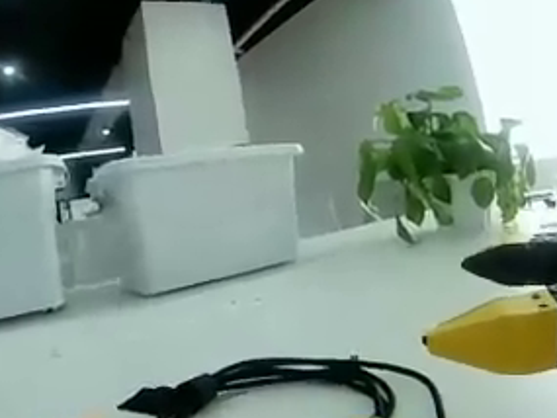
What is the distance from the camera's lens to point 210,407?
254 mm

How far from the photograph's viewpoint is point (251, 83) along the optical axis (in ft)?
14.52

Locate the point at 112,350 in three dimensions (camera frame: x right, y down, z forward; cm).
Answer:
(-17.7, 15.3, 40.2)

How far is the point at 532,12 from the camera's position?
1828 mm

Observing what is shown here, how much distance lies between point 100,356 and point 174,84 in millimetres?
2800

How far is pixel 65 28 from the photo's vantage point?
10.441 ft

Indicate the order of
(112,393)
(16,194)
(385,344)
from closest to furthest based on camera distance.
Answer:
(112,393), (385,344), (16,194)

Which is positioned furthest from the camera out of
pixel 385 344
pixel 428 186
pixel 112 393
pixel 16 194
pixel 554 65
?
pixel 554 65

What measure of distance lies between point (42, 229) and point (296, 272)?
44.8 cm

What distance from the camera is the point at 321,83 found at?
11.398 ft

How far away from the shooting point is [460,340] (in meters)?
0.14

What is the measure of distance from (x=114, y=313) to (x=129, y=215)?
17.1cm

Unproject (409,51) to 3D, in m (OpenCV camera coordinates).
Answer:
(0.932, -1.087, 2.639)

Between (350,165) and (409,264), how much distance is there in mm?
2755

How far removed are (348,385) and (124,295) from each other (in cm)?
59.2

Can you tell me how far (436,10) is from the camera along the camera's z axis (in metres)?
2.38

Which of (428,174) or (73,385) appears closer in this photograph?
(73,385)

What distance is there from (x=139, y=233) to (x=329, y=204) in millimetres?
2972

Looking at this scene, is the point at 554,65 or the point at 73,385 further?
the point at 554,65

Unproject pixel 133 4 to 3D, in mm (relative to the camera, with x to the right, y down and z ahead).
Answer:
(-1229, -1842, 3205)

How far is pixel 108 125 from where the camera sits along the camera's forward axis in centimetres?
510.0

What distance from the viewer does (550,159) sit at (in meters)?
1.91

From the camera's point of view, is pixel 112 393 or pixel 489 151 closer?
pixel 112 393
